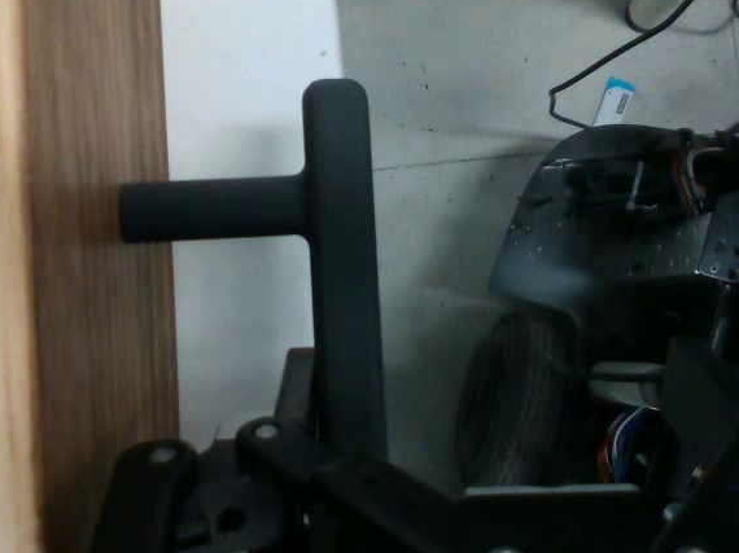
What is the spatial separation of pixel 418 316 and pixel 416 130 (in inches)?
7.37

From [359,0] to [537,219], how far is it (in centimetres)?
30.5

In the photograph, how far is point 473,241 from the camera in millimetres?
780

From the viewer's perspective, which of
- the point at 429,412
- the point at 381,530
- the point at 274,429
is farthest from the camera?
the point at 429,412

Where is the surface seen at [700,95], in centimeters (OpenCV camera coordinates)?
(33.7, -18.5, 80.7)

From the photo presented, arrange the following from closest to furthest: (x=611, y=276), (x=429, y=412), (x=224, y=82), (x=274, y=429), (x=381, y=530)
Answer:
1. (x=381, y=530)
2. (x=274, y=429)
3. (x=224, y=82)
4. (x=611, y=276)
5. (x=429, y=412)

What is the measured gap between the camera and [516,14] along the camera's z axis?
80.1 cm

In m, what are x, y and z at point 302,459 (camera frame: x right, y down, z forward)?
(-0.011, 0.029, 0.126)

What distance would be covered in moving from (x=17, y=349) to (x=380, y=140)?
695 mm

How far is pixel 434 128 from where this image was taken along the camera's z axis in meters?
0.785

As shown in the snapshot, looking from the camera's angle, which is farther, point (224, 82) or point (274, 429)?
point (224, 82)

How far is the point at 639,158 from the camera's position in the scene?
61.7cm

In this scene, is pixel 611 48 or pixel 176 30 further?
pixel 611 48

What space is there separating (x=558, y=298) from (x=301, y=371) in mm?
528

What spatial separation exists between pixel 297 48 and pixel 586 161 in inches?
17.50

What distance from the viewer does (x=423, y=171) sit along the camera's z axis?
0.783 metres

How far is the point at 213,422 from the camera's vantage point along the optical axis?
23.2 cm

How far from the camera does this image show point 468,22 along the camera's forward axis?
79.4 cm

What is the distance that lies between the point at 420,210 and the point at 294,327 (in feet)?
1.828

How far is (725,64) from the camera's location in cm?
80.9

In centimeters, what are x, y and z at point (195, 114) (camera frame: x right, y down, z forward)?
(-5.2, -4.9, 23.6)

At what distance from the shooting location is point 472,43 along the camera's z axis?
793 millimetres

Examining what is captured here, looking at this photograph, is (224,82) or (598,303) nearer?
(224,82)
